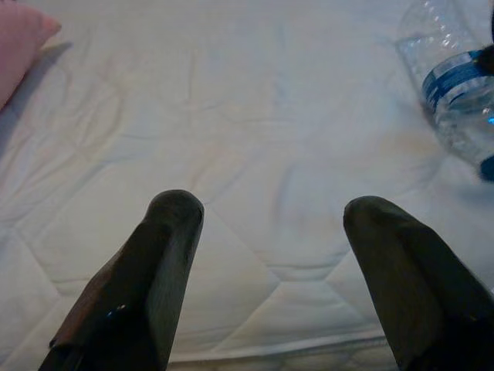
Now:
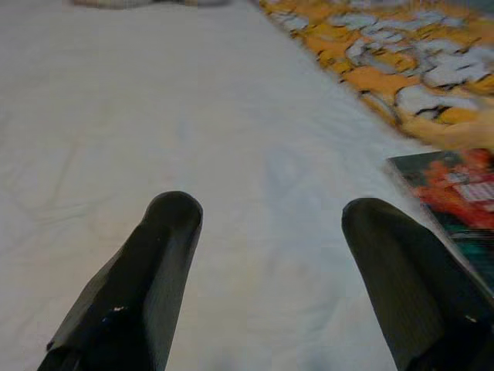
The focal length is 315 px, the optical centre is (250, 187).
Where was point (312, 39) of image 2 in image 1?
out of view
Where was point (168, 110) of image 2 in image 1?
[273, 12]
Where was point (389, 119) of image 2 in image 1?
out of view
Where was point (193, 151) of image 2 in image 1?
[303, 45]
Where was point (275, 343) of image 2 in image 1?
[395, 186]
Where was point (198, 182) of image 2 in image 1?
[313, 70]
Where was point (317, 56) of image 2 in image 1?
out of view
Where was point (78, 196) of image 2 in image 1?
[215, 87]
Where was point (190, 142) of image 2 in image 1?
[299, 38]
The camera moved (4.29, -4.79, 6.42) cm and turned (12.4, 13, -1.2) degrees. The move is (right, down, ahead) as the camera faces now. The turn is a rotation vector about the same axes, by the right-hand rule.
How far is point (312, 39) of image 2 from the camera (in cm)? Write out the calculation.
In image 1: out of view, so can't triangulate
Depth ≈ 69.6 cm
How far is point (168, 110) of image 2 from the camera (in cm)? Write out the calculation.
In image 1: (273, 12)
Lens distortion: small
Without the rotation = (273, 12) rotated by (-12.4, -13, 1.2) degrees = (205, 92)
Shift in x = 205 − 168 = 37 px
Pixels from centre = 205 − 250 = -45 px
Depth = (focal length × move right − pixels from centre × move ahead) ÷ shift = (315 × 4.29 − (-45) × 6.42) ÷ 37 = (1351.35 − (-288.9)) ÷ 37 = 1640.25 ÷ 37 = 44.3 cm
